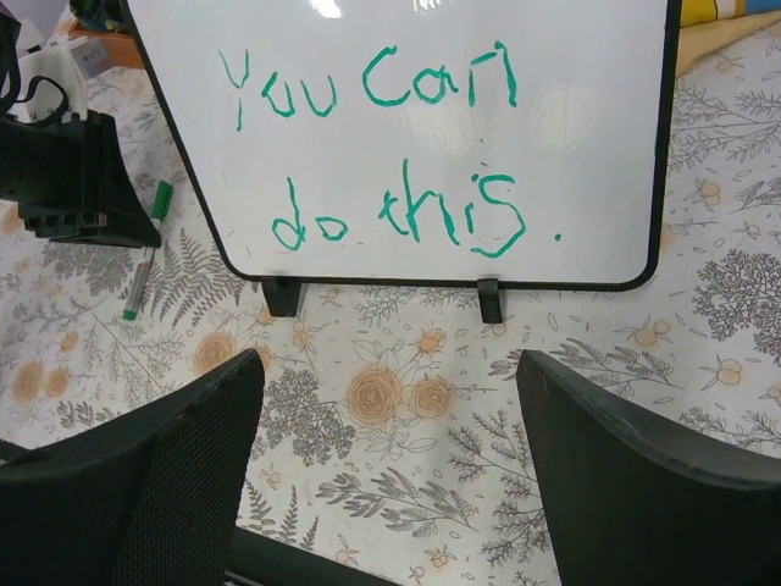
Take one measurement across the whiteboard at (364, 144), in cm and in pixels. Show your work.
Actual size ≈ 29.3 cm
Edges: (179, 144), (665, 144)
Apparent size = 665 - 179 = 486 px
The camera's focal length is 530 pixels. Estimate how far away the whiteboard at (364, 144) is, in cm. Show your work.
Depth = focal length × actual size / apparent size = 530 × 29.3 / 486 = 32.0 cm
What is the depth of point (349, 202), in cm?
33.5
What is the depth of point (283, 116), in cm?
31.5
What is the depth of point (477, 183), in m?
0.299
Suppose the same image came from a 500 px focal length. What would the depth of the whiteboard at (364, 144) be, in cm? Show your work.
Depth = focal length × actual size / apparent size = 500 × 29.3 / 486 = 30.1 cm
